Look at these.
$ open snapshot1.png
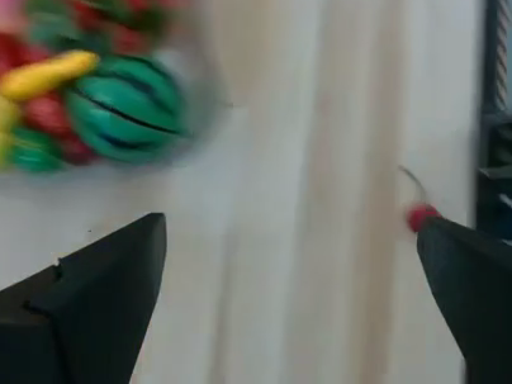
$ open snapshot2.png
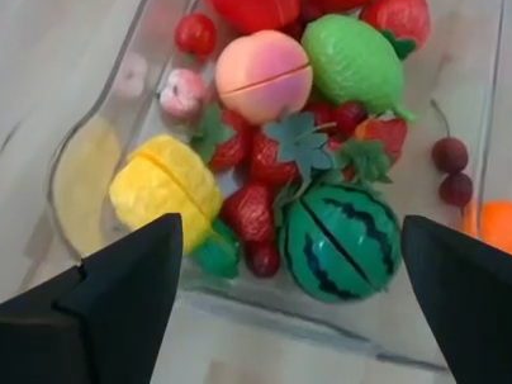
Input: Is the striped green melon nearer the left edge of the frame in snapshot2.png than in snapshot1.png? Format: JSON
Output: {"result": "no"}
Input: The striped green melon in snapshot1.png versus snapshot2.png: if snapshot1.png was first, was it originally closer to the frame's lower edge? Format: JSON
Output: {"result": "no"}
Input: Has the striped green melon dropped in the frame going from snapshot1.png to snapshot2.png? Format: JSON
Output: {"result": "yes"}
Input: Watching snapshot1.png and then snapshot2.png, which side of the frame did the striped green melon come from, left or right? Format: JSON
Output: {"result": "left"}
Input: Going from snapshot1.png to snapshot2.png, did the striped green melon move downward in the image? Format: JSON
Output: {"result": "yes"}
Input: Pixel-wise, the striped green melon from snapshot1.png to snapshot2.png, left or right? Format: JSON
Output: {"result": "right"}
